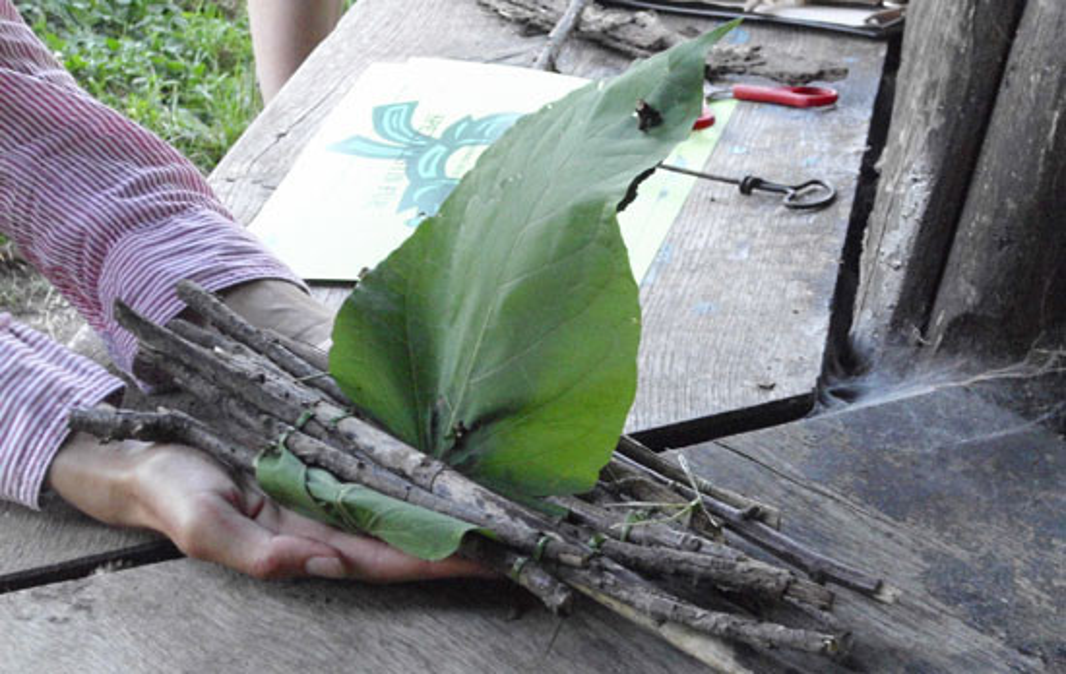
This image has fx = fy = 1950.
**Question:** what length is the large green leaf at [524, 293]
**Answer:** 7.6 inches

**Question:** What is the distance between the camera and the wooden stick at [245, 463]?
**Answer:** 30.4 inches

